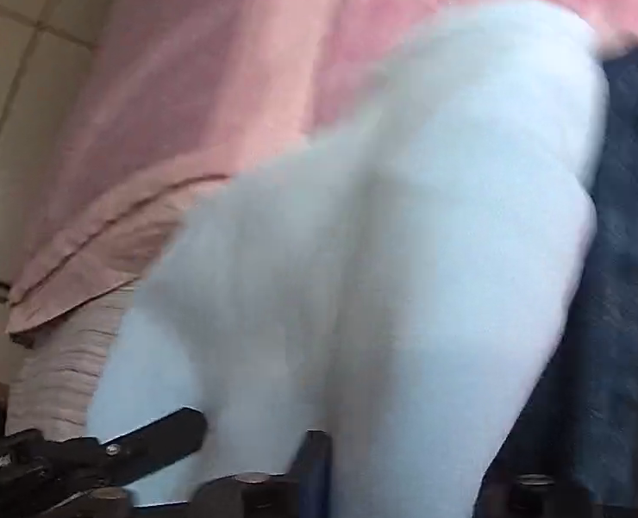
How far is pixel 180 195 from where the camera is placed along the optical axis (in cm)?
52.9

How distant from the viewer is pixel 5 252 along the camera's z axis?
182.6 cm

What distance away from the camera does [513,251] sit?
0.124 metres

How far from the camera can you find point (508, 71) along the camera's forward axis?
0.145 m

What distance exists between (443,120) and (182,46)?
544mm

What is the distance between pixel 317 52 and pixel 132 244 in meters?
0.253

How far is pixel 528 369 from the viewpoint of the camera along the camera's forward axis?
116 millimetres

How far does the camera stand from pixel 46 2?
1.975 metres

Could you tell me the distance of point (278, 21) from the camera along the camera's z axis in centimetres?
59.8

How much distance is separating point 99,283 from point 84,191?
4.40 inches

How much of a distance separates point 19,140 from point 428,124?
6.715 ft

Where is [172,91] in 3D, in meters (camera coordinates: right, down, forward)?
(-0.144, -0.162, 0.598)

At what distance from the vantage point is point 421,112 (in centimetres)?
14.8

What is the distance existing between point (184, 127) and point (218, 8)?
0.151 metres

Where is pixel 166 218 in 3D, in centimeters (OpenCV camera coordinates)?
(-13.0, -3.5, 53.9)

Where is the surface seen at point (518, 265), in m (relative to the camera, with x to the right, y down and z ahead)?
(0.039, 0.001, 0.123)

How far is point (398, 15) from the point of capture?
55.5 centimetres
